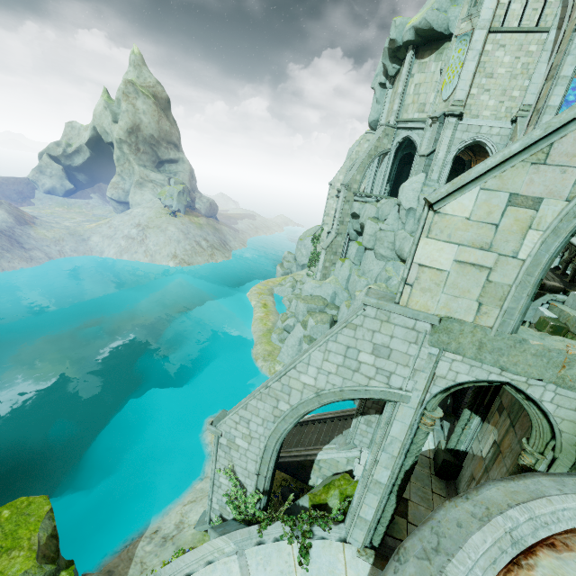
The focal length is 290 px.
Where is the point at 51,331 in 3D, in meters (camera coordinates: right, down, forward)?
(-25.43, 4.70, 31.00)

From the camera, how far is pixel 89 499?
46.7 ft

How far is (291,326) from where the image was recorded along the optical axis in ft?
91.3

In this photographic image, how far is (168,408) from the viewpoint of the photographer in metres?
19.2

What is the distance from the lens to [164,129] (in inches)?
2218

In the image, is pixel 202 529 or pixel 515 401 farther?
pixel 202 529

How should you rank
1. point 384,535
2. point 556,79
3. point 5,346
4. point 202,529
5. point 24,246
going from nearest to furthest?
point 384,535
point 202,529
point 556,79
point 5,346
point 24,246

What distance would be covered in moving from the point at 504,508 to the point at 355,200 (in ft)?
97.1

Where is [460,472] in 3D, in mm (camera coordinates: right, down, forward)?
(6513, 6989, 10883)

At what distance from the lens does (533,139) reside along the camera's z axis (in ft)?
15.6

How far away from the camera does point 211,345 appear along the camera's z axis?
92.9 feet

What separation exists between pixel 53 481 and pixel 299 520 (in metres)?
18.5

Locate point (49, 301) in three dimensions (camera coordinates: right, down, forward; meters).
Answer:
(-27.43, 1.50, 33.06)

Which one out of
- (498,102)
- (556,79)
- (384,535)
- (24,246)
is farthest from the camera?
(24,246)

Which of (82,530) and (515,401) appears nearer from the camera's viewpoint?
(515,401)

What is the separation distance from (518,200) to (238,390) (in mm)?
20644

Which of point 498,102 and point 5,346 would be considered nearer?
point 498,102

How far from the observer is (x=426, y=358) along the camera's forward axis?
645 cm

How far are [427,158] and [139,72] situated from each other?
5788cm

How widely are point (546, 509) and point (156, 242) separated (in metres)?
50.3

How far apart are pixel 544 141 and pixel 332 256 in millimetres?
26039

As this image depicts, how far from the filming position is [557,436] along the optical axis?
5.91 metres

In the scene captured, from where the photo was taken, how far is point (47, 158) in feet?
190
